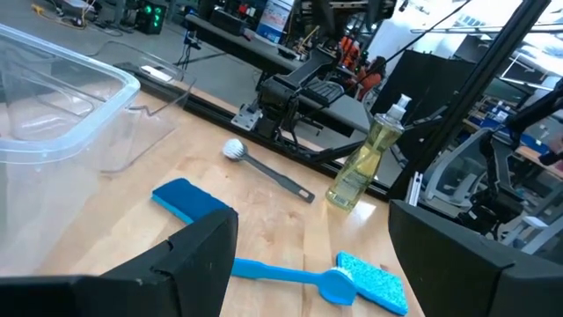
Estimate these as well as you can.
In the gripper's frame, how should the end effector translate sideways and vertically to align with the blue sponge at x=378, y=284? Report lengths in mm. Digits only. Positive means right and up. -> (123, -246)
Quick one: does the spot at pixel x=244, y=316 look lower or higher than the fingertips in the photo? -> lower
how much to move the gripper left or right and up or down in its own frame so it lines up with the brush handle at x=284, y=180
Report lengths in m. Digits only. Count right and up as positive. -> (-0.010, -0.168)
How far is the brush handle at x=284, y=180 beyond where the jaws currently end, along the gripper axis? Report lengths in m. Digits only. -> 0.407
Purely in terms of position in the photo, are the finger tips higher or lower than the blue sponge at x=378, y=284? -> higher
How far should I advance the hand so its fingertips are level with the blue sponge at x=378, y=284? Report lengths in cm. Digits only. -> 22.1
